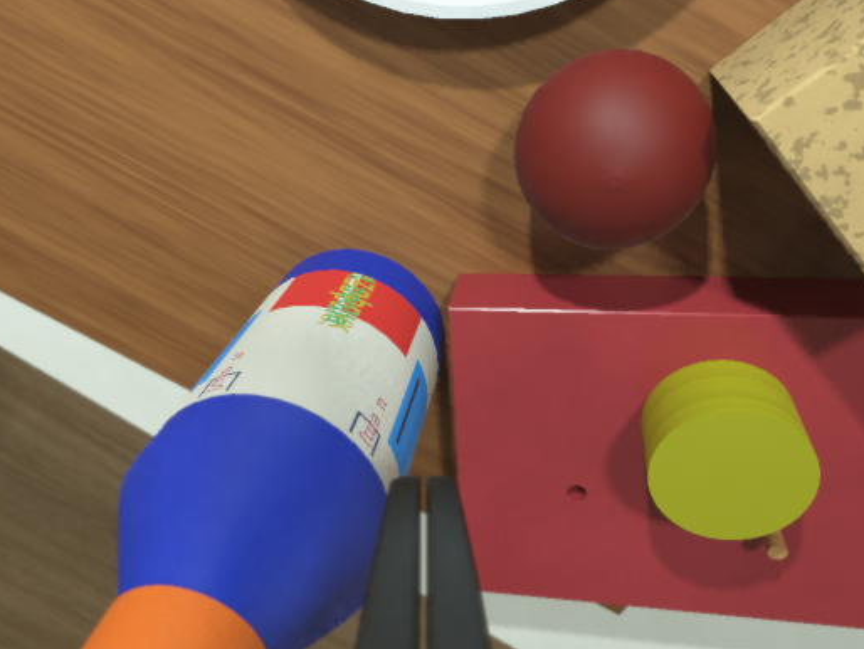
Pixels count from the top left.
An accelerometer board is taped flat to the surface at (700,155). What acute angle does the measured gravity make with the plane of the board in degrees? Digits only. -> 37
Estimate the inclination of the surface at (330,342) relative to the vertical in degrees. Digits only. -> 0
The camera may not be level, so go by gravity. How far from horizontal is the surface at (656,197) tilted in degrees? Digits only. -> 25
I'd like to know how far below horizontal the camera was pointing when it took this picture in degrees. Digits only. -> 60
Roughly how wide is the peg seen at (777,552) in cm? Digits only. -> 0.5
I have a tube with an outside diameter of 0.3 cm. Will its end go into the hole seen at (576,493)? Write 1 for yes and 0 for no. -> 1
